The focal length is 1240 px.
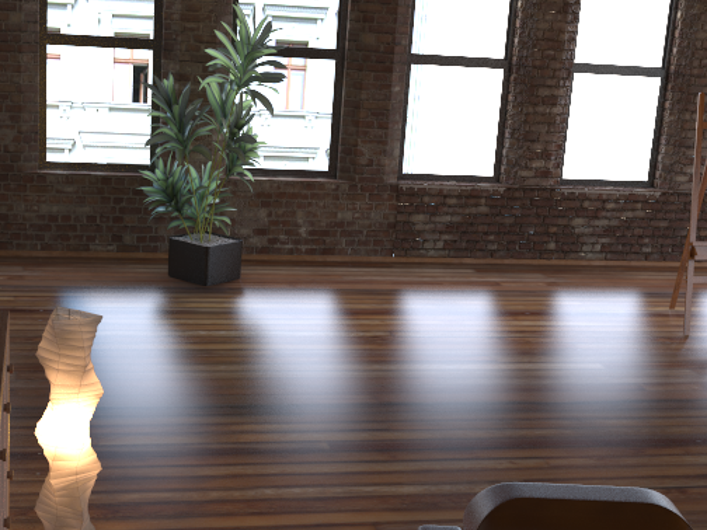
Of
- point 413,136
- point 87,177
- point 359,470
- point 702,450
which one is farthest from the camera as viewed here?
point 413,136

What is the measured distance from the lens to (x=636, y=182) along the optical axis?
11.2 metres

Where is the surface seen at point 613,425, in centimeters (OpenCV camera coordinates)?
(146, 90, 697)

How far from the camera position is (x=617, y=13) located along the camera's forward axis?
10795 millimetres

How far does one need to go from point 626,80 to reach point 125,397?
19.6 ft

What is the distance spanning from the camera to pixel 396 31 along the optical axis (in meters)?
10.2

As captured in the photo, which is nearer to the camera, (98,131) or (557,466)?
(557,466)

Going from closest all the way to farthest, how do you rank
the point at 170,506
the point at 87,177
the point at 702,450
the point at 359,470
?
the point at 170,506
the point at 359,470
the point at 702,450
the point at 87,177

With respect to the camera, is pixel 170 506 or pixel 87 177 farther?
pixel 87 177

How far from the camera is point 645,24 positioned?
1088 cm

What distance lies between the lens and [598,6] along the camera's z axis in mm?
10740

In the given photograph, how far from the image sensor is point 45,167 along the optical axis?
9.91 meters

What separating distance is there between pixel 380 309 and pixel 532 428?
2.45m

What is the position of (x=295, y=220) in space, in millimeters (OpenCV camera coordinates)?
(-486, -367, 10373)

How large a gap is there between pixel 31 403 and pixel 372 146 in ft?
14.8

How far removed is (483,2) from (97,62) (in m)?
3.23

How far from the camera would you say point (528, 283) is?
1019 cm

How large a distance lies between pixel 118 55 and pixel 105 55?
0.10 meters

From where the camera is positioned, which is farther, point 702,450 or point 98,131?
point 98,131

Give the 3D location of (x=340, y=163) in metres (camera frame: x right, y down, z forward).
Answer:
(-0.11, -0.85, 10.42)

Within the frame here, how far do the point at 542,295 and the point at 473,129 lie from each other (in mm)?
1707

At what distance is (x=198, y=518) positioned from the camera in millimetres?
5397

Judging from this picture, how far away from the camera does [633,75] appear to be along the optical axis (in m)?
10.9
